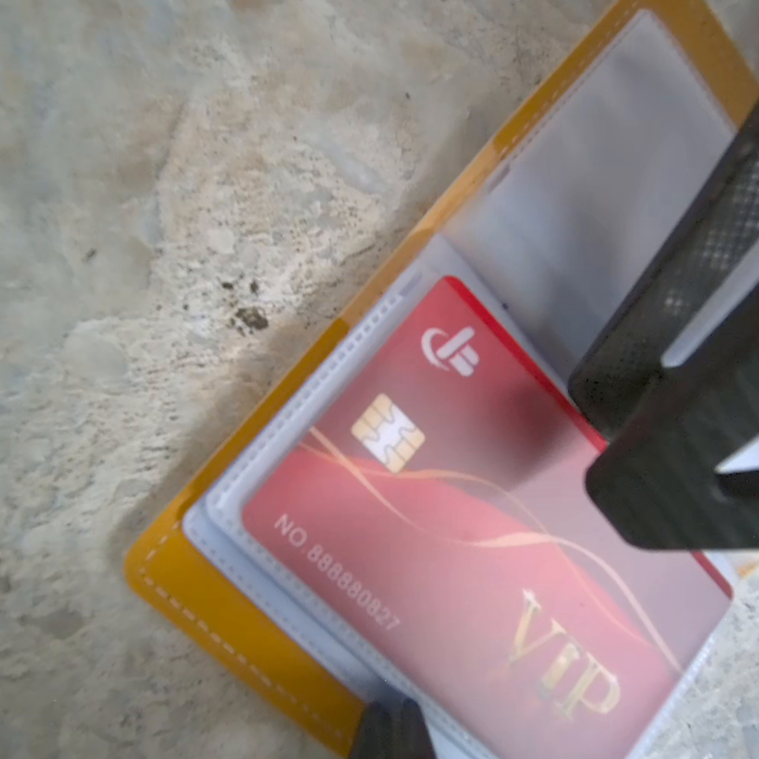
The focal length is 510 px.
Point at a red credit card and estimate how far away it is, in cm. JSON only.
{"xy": [427, 513], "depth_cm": 9.0}
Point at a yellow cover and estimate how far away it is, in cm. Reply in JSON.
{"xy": [173, 576], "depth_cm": 8.8}
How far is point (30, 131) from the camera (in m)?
0.092
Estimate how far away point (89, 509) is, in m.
0.090
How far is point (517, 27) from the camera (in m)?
0.122
